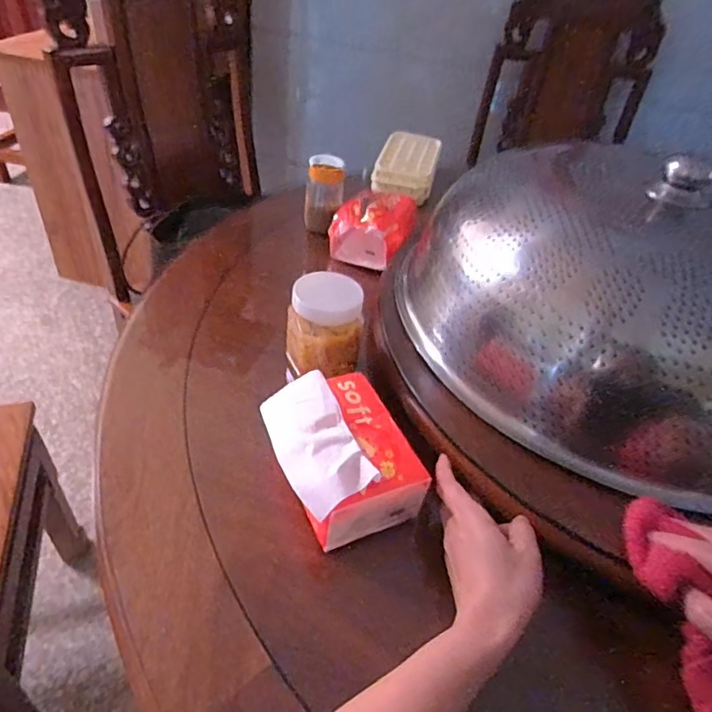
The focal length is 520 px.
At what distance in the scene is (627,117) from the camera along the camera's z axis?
1.359m

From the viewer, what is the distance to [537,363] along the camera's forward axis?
45.6 centimetres

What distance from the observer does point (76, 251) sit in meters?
1.847

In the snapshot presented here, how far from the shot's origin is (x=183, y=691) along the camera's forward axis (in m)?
0.338

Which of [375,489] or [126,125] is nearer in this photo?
[375,489]

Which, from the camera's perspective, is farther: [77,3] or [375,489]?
[77,3]

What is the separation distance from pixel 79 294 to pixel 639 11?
1829 mm

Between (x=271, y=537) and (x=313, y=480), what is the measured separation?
73 millimetres

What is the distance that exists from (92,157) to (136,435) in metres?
0.758

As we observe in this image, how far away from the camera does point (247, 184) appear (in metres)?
1.270

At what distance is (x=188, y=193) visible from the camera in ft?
3.781

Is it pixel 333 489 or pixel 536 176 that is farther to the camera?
pixel 536 176

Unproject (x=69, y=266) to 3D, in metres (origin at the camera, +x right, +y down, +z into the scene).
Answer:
(-1.028, -0.323, 1.882)

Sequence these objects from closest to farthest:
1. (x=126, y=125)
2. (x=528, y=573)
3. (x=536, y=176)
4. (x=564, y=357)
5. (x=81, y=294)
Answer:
(x=528, y=573), (x=564, y=357), (x=536, y=176), (x=126, y=125), (x=81, y=294)

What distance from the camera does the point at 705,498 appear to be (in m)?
0.423

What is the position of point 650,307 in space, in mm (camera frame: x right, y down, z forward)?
(231, -38, 412)

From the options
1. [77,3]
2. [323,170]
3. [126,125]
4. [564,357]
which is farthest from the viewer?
[126,125]

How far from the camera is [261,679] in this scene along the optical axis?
1.156 feet

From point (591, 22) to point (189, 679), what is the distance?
4.908 ft

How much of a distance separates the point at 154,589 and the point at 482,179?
49.7 cm

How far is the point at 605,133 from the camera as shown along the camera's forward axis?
137.8cm

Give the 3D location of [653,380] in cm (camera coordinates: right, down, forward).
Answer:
(23.4, 1.9, 41.2)

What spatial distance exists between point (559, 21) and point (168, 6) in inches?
35.75
